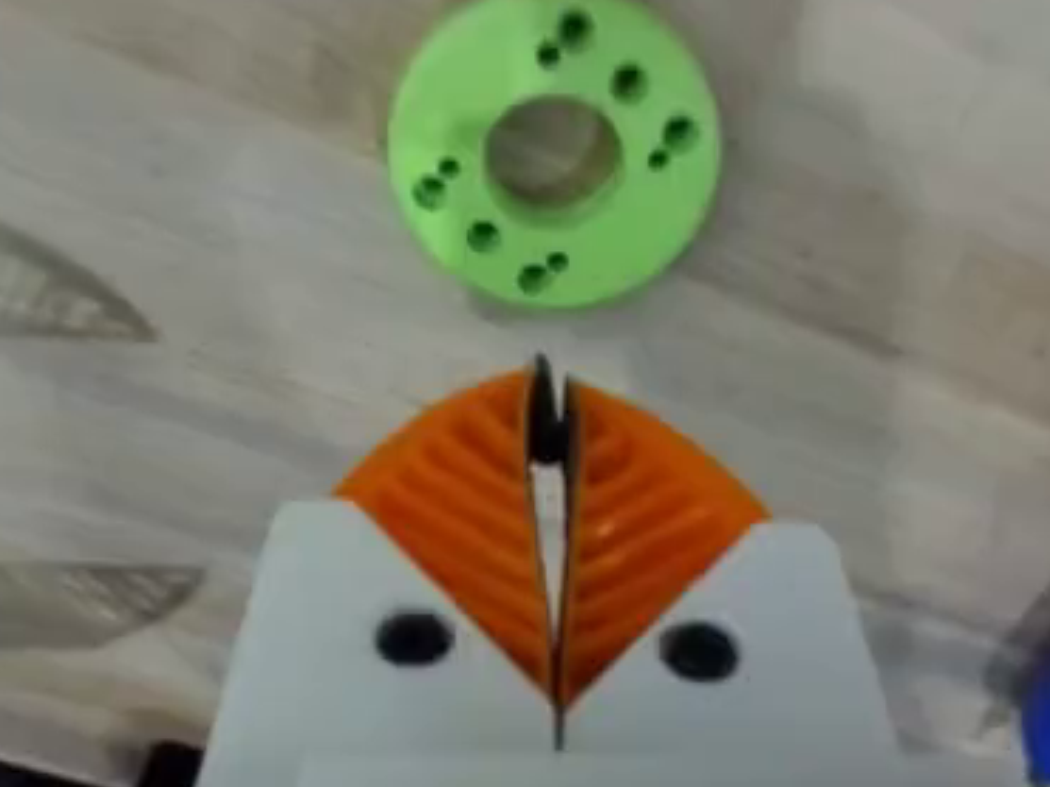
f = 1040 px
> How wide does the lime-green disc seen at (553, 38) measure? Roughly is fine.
9 cm.
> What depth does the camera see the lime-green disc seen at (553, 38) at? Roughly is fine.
26 cm.
